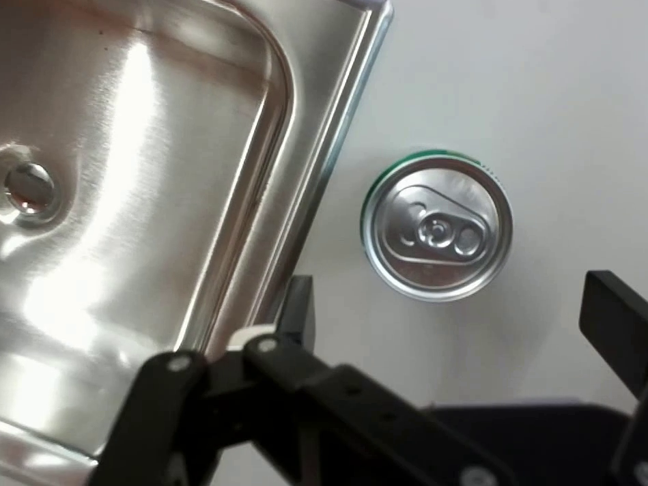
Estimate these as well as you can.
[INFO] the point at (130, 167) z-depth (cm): 40.9
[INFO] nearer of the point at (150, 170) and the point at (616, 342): point at (616, 342)
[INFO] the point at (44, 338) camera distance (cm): 45.2
